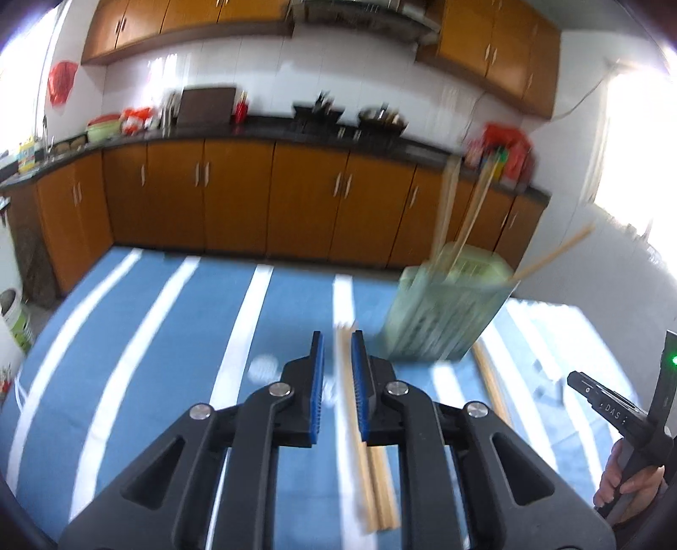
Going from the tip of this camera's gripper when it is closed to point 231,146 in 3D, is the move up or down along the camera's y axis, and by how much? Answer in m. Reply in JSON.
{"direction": "up", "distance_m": 0.699}

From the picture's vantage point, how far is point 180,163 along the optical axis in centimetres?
112.7

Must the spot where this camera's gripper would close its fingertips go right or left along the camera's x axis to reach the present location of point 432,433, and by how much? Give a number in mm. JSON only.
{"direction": "right", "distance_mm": 25}

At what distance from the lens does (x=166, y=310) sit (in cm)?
30.9

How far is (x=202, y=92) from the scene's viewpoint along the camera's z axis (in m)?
1.289

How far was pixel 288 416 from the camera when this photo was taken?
0.221ft

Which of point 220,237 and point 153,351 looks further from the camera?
point 220,237

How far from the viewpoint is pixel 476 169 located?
5.699 feet

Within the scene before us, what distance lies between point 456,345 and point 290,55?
193.2 cm

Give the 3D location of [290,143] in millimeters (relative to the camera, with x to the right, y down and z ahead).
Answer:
(-239, -666, 1171)

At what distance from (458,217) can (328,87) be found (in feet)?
4.079

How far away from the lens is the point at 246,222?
4.569 ft

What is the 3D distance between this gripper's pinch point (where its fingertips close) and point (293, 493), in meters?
0.167

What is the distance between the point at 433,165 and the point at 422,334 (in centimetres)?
130.3

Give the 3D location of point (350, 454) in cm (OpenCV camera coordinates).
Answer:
(1.2, 17.4, 21.2)

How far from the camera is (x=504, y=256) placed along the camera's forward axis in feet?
5.576

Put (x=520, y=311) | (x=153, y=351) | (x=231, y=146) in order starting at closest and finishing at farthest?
(x=153, y=351), (x=520, y=311), (x=231, y=146)

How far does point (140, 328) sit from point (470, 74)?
2074 millimetres

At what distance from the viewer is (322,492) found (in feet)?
0.571

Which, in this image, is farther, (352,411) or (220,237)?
(220,237)

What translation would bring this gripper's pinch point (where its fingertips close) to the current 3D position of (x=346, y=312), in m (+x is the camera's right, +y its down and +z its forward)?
(0.014, 0.019, 0.255)

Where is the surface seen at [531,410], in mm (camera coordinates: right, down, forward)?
(289, 199, 267)

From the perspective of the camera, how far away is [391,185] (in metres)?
1.356

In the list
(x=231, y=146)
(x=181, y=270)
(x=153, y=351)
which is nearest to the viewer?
(x=153, y=351)

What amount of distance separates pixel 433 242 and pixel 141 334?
5.299ft

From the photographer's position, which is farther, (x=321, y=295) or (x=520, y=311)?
(x=520, y=311)

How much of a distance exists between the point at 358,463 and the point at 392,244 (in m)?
1.460
